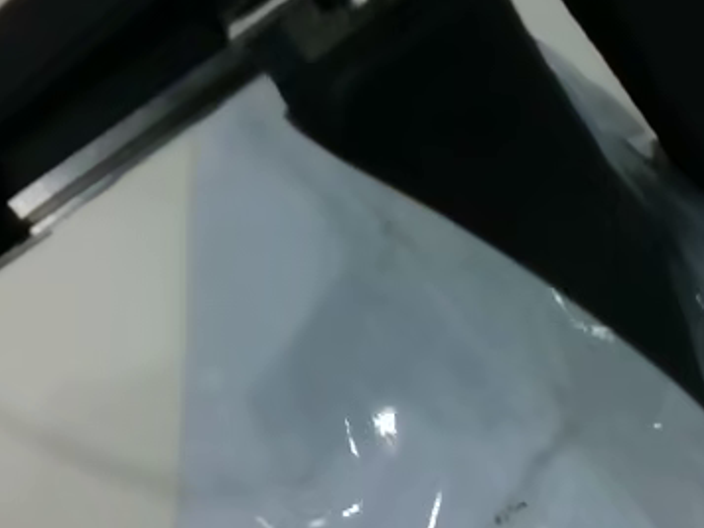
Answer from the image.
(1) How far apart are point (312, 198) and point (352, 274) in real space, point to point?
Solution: Just about 0.025 meters.
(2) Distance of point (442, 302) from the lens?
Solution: Its depth is about 0.308 meters.
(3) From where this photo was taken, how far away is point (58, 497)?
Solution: Depth: 0.318 meters.
